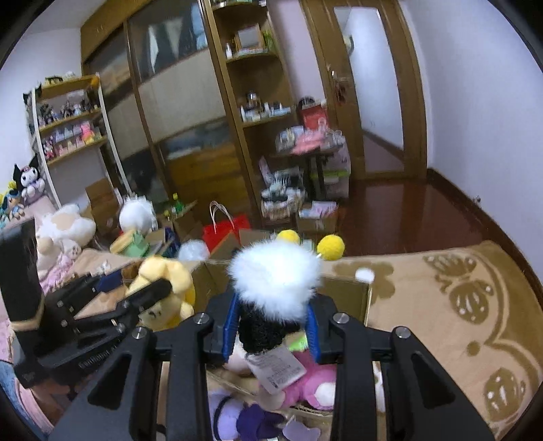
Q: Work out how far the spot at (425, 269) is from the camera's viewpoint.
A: 11.7 inches.
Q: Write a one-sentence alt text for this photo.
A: A black robot gripper holds a fluffy white toy above an open box of soft toys in a bedroom.
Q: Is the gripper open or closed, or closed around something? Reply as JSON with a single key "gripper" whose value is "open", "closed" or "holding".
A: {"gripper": "holding"}
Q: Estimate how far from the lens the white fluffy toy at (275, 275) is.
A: 3.9 inches.
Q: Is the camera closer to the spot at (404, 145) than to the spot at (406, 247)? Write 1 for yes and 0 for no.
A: 0
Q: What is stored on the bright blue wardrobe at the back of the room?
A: The wardrobe is brown, not blue.
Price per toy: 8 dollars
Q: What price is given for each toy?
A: 8 dollars
